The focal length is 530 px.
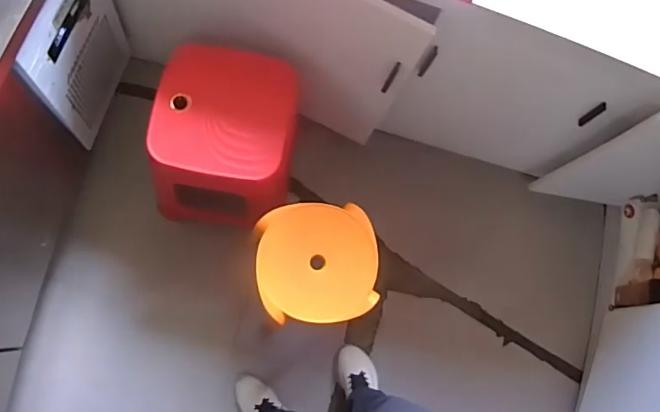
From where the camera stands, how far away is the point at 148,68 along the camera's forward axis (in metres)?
1.608

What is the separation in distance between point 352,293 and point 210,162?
0.399 m

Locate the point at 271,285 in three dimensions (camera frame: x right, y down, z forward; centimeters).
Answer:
(-12.0, 16.6, 108.0)

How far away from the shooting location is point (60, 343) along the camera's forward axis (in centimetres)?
134.0

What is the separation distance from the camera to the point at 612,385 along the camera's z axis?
4.501ft

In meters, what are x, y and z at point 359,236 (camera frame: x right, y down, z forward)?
(0.061, 0.064, 1.114)

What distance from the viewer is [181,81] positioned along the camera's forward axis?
1099 mm

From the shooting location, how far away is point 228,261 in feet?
4.823

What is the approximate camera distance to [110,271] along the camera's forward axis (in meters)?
1.432

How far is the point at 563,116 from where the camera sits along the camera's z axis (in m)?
1.220

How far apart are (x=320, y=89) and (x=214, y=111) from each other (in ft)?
1.221

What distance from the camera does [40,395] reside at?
4.241 ft

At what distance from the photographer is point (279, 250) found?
108.4cm

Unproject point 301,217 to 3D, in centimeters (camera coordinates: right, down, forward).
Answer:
(-6.0, 2.4, 110.0)

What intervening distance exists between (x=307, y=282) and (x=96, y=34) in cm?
75.6

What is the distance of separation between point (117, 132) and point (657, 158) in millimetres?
1514
